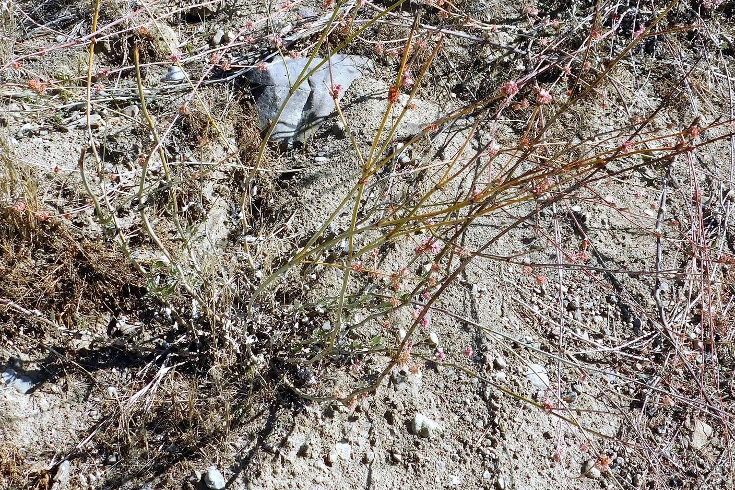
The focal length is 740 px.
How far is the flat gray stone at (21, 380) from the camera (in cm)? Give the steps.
Endpoints: (1, 375), (36, 383)
True span ≈ 9.2 cm
Apparent span = √((36 - 1)² + (383 - 375)²) = 36 px
Depth = focal length · true span / apparent span = 740 · 9.2 / 36 = 189.1 cm
